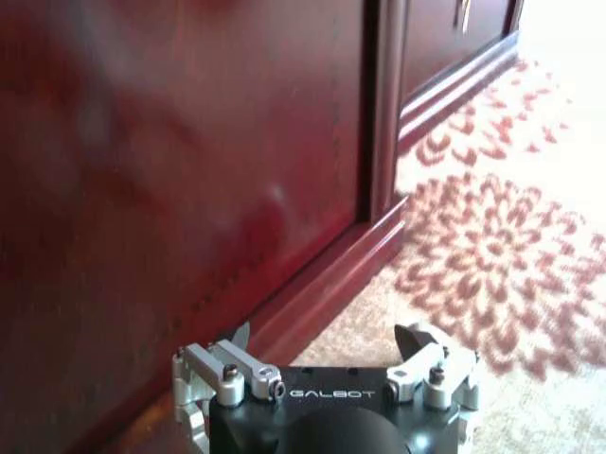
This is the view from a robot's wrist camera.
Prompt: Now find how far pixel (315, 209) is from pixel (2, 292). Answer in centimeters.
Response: ~24.6 cm

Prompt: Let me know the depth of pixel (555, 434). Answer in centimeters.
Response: ~29.3 cm

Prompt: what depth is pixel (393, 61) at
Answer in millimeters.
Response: ~313 mm

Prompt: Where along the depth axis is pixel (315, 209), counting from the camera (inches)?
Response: ~13.1 in

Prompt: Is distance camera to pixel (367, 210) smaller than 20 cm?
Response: Nope

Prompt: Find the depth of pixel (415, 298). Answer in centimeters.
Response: ~40.1 cm

